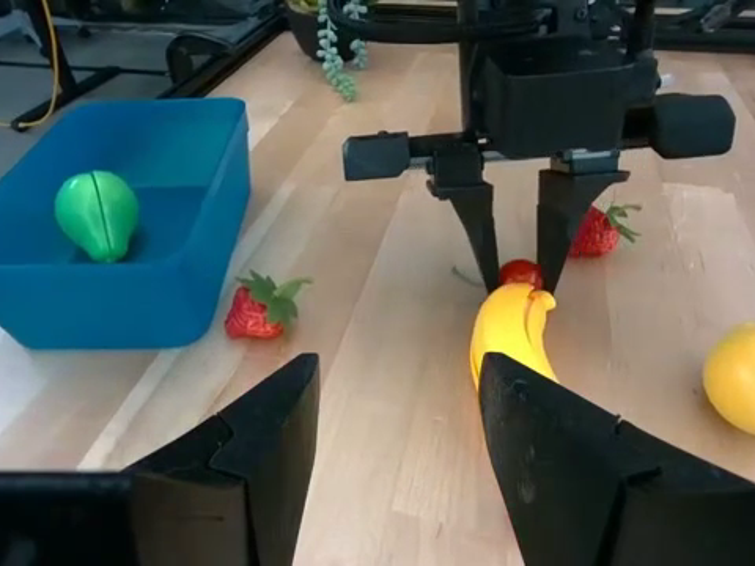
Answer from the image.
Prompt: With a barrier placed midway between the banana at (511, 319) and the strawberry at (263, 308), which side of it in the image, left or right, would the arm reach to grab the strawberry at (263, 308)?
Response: left

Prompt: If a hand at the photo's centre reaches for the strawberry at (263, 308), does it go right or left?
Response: left

